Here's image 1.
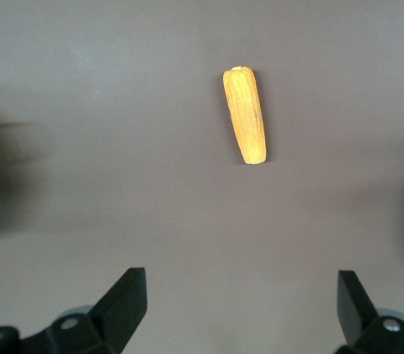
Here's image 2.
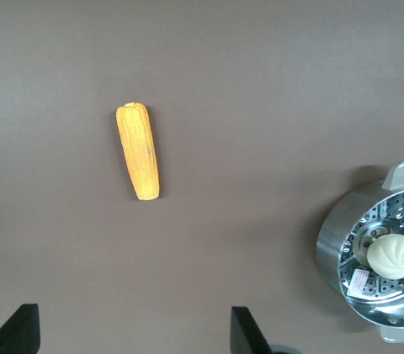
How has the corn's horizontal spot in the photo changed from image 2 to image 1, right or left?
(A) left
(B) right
(B)
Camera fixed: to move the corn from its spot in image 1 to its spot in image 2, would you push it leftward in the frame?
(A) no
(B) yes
(B)
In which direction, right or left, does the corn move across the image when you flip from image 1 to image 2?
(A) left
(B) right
(A)
